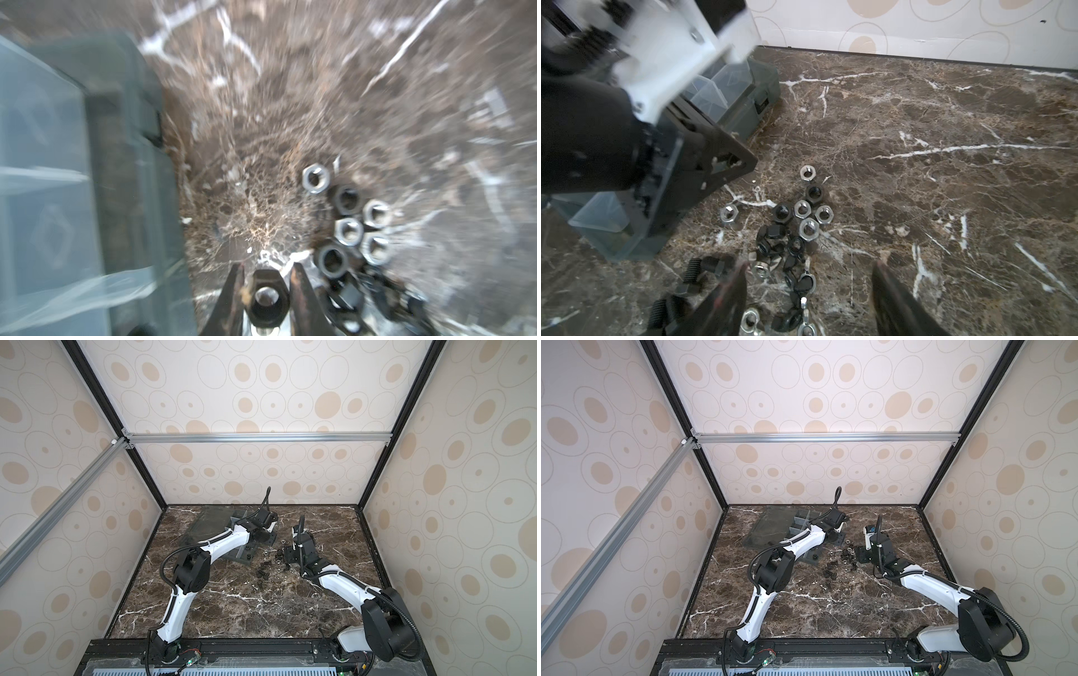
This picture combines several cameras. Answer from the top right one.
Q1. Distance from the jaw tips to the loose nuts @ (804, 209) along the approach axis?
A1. 5.2 inches

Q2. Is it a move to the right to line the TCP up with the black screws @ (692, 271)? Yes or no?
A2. no

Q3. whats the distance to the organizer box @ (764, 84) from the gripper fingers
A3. 10.3 inches

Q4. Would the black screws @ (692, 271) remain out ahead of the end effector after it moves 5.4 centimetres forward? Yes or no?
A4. yes

